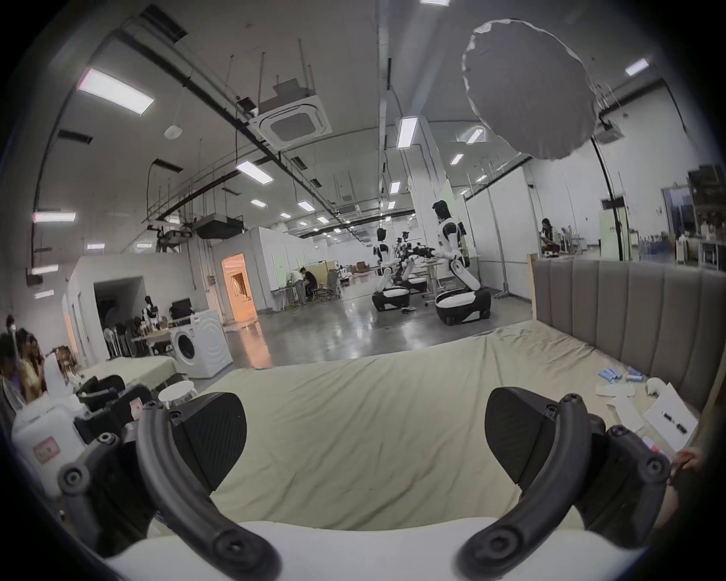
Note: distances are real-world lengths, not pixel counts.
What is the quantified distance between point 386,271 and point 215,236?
621.8 cm

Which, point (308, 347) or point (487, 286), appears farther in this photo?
point (487, 286)

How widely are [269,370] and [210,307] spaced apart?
284.69 inches

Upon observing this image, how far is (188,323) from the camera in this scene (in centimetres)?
216.1

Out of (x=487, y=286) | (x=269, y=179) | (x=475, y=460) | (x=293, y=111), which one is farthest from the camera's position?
(x=269, y=179)

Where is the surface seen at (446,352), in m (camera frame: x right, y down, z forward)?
(0.410, 0.303, 0.983)

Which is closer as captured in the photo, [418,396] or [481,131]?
[418,396]

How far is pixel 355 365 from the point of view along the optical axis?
1.075m

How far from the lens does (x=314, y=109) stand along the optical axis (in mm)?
2283

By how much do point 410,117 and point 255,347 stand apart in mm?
5071

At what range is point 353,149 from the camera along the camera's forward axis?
262.88 inches

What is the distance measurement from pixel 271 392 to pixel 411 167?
6693 millimetres

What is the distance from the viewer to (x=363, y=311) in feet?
15.252

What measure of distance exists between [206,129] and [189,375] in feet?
18.118

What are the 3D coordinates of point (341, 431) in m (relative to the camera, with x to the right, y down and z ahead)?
(-0.068, 0.447, 0.590)

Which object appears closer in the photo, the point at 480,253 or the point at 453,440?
the point at 453,440

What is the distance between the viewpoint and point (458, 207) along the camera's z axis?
4.242 meters

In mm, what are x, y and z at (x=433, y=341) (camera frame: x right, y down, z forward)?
(776, 564, 2266)

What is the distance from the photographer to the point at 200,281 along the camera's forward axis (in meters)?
6.327

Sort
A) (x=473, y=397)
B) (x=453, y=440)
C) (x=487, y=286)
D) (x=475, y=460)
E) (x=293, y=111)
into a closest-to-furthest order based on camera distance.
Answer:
(x=475, y=460)
(x=453, y=440)
(x=473, y=397)
(x=293, y=111)
(x=487, y=286)

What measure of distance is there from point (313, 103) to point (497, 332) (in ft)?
10.953

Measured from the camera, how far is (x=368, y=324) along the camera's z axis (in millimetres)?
3557

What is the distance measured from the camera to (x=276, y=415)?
0.716m
